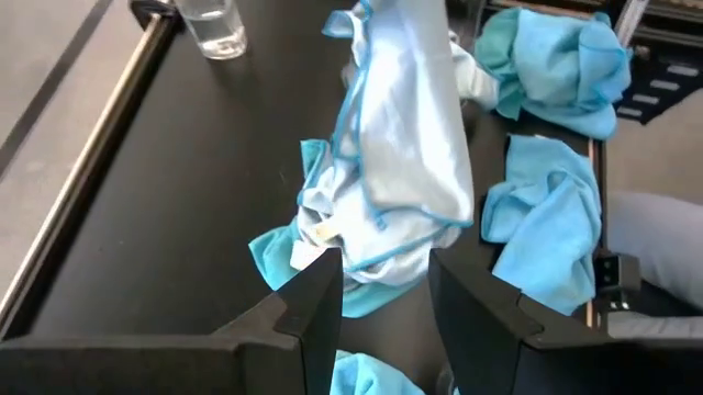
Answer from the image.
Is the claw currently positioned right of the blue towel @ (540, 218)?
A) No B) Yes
A)
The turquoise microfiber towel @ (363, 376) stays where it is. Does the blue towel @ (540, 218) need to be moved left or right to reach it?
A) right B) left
B)
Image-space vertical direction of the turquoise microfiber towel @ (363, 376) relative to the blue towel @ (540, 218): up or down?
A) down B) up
A)
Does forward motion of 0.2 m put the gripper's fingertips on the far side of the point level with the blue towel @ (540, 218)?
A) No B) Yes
A)
